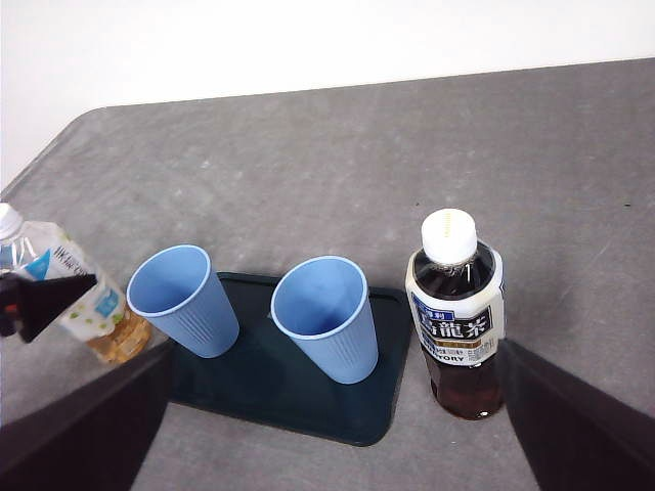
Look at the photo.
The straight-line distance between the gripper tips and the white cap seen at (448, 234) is 157mm.
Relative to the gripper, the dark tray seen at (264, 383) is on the left.
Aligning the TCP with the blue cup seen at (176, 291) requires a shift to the left.
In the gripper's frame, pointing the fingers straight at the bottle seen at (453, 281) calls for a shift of 69mm right and 47mm down.
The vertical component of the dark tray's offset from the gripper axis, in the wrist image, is 219mm down.
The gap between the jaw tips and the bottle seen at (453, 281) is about 164mm.
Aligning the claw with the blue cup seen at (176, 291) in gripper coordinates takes 164mm left and 146mm down.
